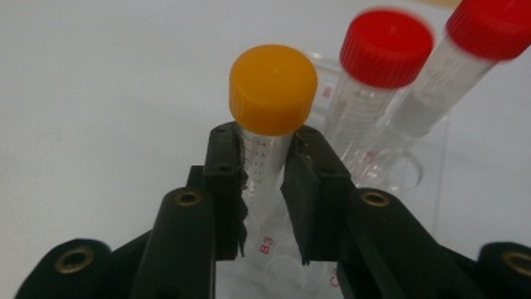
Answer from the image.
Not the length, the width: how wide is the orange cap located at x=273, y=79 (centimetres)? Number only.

1.6

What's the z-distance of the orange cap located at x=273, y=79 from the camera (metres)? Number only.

0.060

